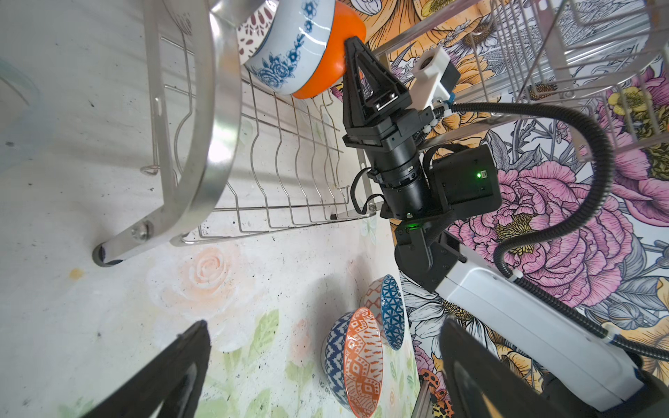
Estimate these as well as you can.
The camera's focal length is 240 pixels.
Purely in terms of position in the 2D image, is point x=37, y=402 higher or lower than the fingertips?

In the 2D image, point x=37, y=402 appears lower than the fingertips.

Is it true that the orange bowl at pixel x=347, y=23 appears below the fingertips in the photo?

No.

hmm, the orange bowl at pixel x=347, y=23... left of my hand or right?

From what I can see, right.

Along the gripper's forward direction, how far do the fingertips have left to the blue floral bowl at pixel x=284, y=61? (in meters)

About 0.173 m.

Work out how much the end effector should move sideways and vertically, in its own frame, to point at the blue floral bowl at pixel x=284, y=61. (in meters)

The gripper should go 0.033 m left and 0.098 m up.

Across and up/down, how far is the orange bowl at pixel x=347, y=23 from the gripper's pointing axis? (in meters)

The sideways and vertical offset from the gripper's axis to the orange bowl at pixel x=347, y=23 is 0.025 m right and 0.131 m up.

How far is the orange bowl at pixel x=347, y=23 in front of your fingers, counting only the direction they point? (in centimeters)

About 22.2 cm along the axis.

